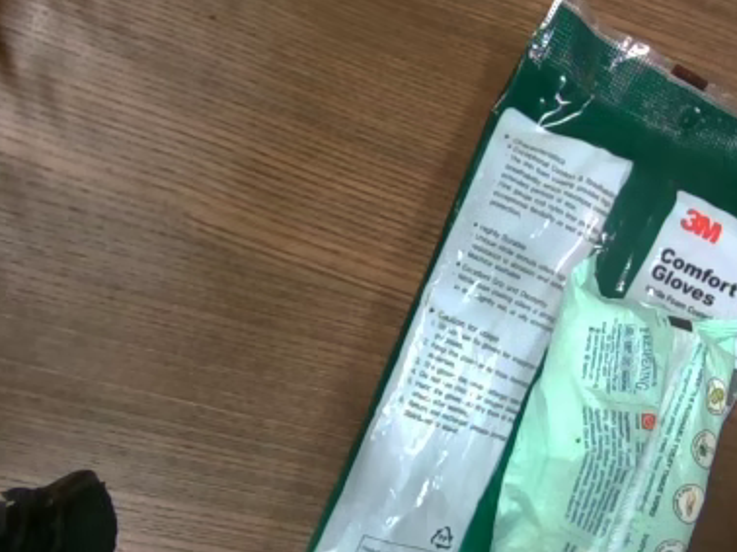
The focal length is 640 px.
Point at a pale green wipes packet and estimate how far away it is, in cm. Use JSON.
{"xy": [605, 478], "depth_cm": 20.0}
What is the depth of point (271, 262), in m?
0.23
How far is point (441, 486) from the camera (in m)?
0.22
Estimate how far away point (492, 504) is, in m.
0.23
